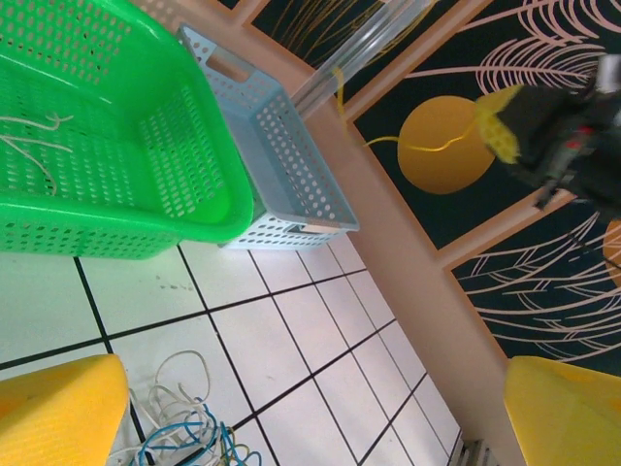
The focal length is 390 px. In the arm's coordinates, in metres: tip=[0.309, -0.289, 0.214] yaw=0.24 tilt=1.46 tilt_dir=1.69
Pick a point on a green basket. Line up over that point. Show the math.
Green basket: at (139, 175)
Going straight down, the gripper lands: below the image
Offset right in the image: about -0.053 m
Offset up in the image: about 0.285 m
Image right, in the arm's axes = (cos(yaw), sin(yaw)) = (cos(0.24), sin(0.24)) = (0.971, 0.238)
Image up, in the arm's axes = (-sin(yaw), cos(yaw)) = (-0.238, 0.971)
Move = offset right * image right + offset up * image up = -0.053 * (0.971, 0.238) + 0.285 * (-0.238, 0.971) = (-0.119, 0.264) m
New position = tip + move = (0.309, -0.289) + (-0.119, 0.264) = (0.190, -0.025) m
Distance to move = sqrt((-0.119)^2 + 0.264^2) = 0.290 m
Lined up already (within 0.02 m)? 0.290 >= 0.02, so no
